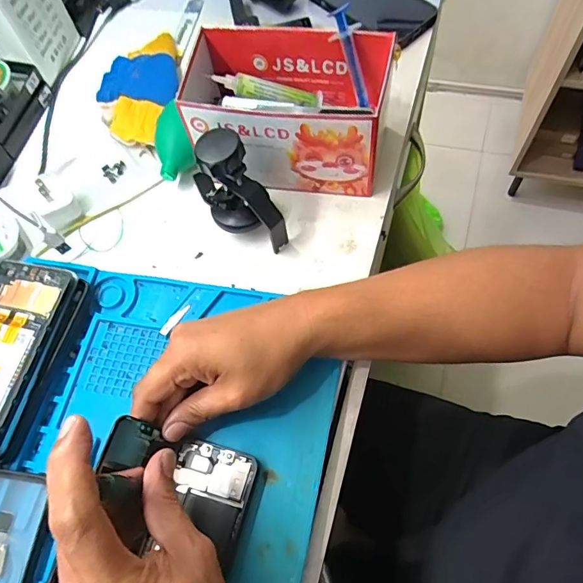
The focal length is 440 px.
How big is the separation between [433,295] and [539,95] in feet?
3.99

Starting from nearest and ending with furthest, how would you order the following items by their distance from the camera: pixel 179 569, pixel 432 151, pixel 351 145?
pixel 179 569
pixel 351 145
pixel 432 151

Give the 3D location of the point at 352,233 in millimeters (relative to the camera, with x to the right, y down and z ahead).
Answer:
(59, -51, 431)

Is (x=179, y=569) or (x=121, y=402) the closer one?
(x=179, y=569)

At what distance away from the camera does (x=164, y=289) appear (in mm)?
420

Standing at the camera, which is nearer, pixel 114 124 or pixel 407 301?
pixel 407 301

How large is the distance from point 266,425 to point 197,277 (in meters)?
0.16

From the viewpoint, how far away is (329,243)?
429mm

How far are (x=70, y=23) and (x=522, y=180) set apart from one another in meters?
1.11

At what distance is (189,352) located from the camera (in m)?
0.30

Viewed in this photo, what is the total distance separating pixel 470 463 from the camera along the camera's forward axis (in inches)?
19.07

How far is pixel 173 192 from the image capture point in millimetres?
479

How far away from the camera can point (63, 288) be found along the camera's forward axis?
39.3 cm

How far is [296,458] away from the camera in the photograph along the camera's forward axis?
0.33 m

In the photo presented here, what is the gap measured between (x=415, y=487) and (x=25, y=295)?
0.44 m

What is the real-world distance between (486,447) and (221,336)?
0.37 m

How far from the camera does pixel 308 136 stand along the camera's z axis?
396mm

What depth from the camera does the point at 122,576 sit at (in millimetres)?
189

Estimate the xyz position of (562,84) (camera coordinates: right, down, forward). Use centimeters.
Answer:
(56.4, -41.8, 98.5)

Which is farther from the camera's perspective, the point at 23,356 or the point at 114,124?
the point at 114,124

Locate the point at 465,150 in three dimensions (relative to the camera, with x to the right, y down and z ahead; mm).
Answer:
(530, -411, 1409)

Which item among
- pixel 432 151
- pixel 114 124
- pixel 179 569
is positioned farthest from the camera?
pixel 432 151

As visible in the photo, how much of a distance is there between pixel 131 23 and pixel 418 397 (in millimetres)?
612
